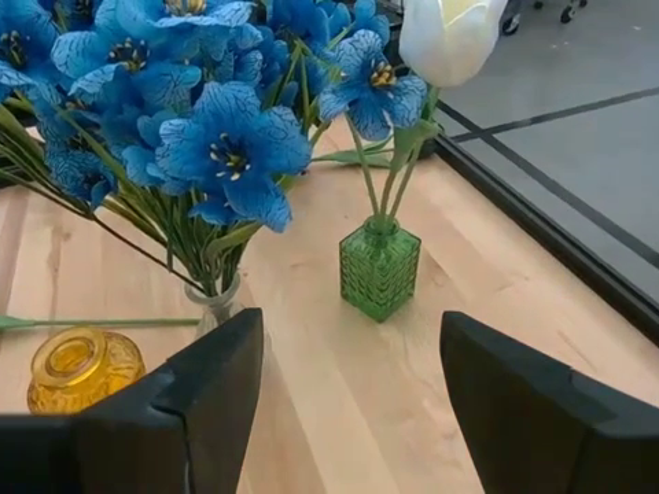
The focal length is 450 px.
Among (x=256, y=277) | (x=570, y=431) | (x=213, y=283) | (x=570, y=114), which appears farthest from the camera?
(x=570, y=114)

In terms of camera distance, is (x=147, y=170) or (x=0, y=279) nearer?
(x=147, y=170)

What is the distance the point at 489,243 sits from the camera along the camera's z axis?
476mm

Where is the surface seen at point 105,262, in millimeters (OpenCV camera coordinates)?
(-248, 18, 479)

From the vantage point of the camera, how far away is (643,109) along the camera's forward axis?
2552 mm

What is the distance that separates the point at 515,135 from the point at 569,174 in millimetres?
408

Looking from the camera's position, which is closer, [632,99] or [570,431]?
[570,431]

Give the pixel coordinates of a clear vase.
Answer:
(209,294)

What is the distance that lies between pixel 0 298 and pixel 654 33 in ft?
14.43

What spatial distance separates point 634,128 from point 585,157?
457 mm

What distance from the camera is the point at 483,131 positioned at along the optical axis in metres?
2.44

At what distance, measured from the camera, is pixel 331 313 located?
41.4cm

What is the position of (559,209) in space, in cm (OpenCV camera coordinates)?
(99.4, -16.3, 194.3)

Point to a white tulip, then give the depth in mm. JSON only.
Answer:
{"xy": [449, 34], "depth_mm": 137}

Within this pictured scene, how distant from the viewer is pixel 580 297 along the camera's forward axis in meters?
0.42

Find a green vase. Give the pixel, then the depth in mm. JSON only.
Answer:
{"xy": [379, 268], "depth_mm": 364}

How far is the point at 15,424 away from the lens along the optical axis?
0.110ft

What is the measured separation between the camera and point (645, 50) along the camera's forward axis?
124.70 inches

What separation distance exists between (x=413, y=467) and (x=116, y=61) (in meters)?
0.30

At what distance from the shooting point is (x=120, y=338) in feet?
1.00
